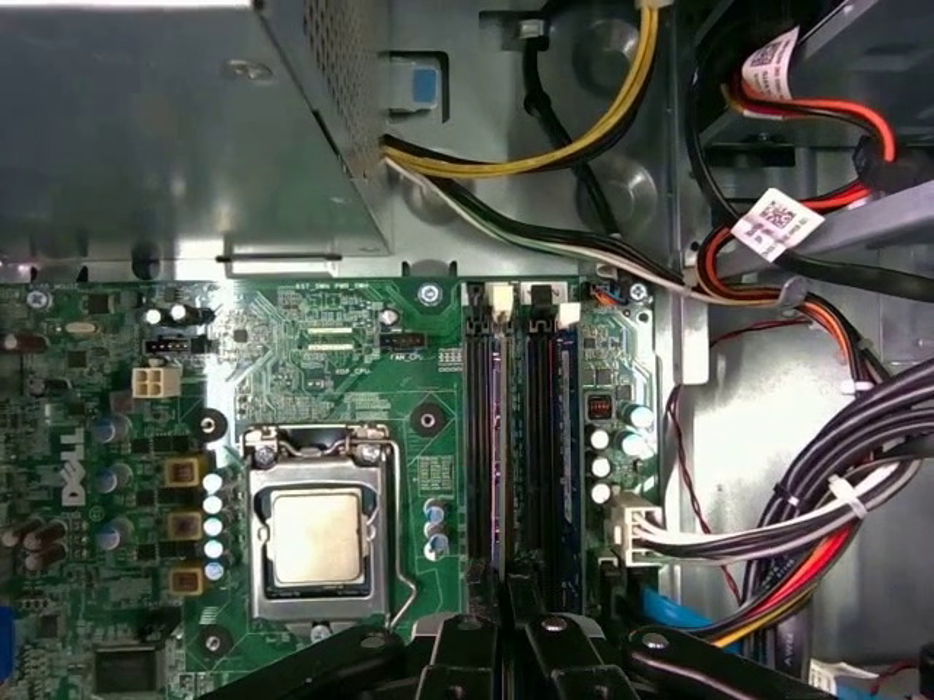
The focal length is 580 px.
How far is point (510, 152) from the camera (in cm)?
21.2
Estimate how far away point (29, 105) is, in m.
0.080
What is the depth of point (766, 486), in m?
0.220
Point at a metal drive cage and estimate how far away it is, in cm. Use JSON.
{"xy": [177, 131], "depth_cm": 9.1}
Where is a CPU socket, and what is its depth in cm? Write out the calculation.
Pixel: (317, 535)
Endpoints: (319, 426), (319, 620)
Size in the image = 620 - 426 = 194 px
Actual size ~ 6.6 cm
Distance = focal length * actual size / size in the image = 580 * 6.6 / 194 = 19.7 cm
